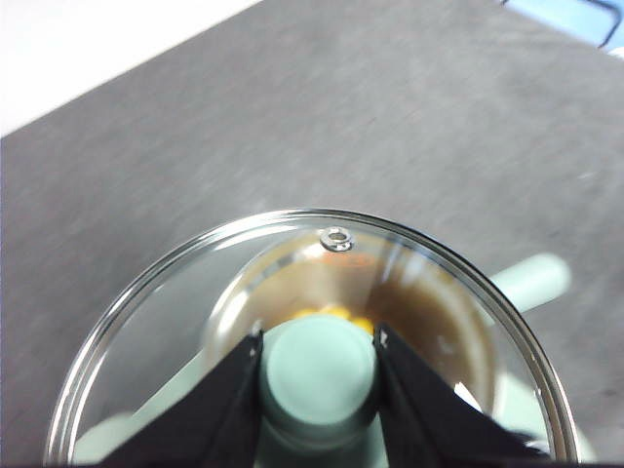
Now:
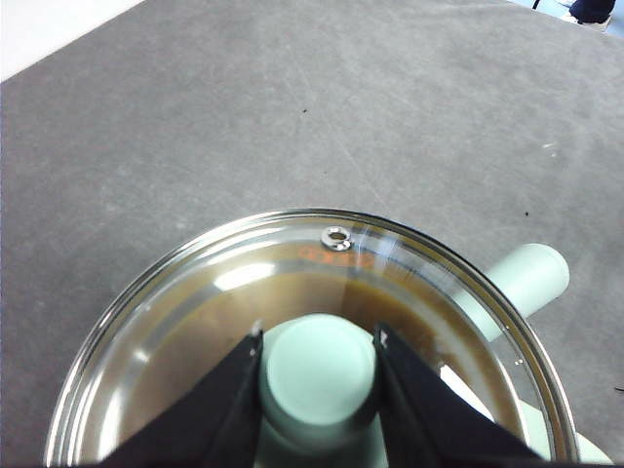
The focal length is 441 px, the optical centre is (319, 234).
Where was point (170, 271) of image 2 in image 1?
moved
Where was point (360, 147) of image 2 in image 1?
[415, 158]
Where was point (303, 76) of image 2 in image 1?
[374, 89]
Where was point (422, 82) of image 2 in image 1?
[480, 105]
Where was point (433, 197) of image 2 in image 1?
[473, 209]
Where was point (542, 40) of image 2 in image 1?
[601, 76]
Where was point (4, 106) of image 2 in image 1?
[129, 91]
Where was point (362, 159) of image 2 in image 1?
[416, 168]
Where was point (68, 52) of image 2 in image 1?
[181, 50]
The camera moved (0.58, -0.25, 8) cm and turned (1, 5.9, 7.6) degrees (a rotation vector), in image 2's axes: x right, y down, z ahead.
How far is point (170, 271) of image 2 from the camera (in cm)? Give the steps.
Match in image 1: it moved, so can't triangulate
Estimated depth ≈ 16.7 cm
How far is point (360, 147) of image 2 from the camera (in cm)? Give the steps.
Match in image 1: (415, 158)
Lens distortion: small
With the camera's turn undone = (415, 158) rotated by (-1, -5.9, -7.6) degrees = (358, 158)
Shift in y = 158 - 147 = 11 px
Pixels from centre = 158 - 234 = -76 px
Depth = (focal length * move down - pixels from centre * move ahead) / shift = (441 * (-0.25) - (-76) * 8) / 11 = (-110.25 - (-608)) / 11 = 497.75 / 11 = 45.2 cm
